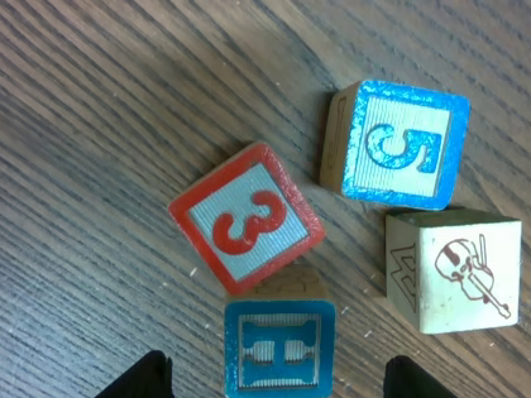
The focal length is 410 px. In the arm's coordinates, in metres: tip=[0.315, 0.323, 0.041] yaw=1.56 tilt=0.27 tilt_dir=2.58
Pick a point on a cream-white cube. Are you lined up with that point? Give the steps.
Cream-white cube: at (453, 260)
Spot straight below the gripper: (279, 344)
Gap right in the picture ≈ 0.048 m
Gap up in the picture ≈ 0.023 m
Picture right, in the arm's axes = (cos(yaw), sin(yaw)) = (cos(1.56), sin(1.56)) = (0.011, 1.000)
Picture up, in the arm's axes = (-sin(yaw), cos(yaw)) = (-1.000, 0.011)
Move = gap right × picture right + gap up × picture up = 0.048 × (0.011, 1.000) + 0.023 × (-1.000, 0.011) = (-0.022, 0.048) m
Target = tip + move = (0.315, 0.323) + (-0.022, 0.048) = (0.293, 0.371) m
Distance to move = √((-0.022)² + 0.048²) = 0.053 m
Lined up (within 0.02 m)? 0.053 ≥ 0.02, so no
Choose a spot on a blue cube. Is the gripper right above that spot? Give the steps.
Blue cube: at (397, 124)
Spot straight below the gripper: (279, 344)
Gap right in the picture ≈ 0.030 m
Gap up in the picture ≈ 0.058 m
Picture right, in the arm's axes = (cos(yaw), sin(yaw)) = (cos(1.56), sin(1.56)) = (0.011, 1.000)
Picture up, in the arm's axes = (-sin(yaw), cos(yaw)) = (-1.000, 0.011)
Move = gap right × picture right + gap up × picture up = 0.030 × (0.011, 1.000) + 0.058 × (-1.000, 0.011) = (-0.058, 0.031) m
Target = tip + move = (0.315, 0.323) + (-0.058, 0.031) = (0.257, 0.354) m
Distance to move = √((-0.058)² + 0.031²) = 0.066 m
Lined up (within 0.02 m)? 0.066 ≥ 0.02, so no
